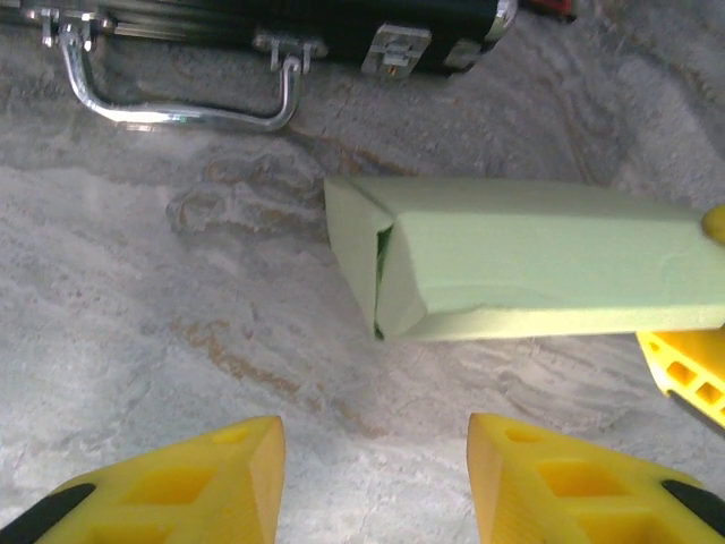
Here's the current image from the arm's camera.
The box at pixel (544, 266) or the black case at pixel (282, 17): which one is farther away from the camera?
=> the black case
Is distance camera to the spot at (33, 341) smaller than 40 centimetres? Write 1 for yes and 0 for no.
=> 1
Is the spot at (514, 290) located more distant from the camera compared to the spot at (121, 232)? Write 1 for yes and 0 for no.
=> 0
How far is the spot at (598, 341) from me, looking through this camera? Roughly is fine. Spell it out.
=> twenty-seven centimetres
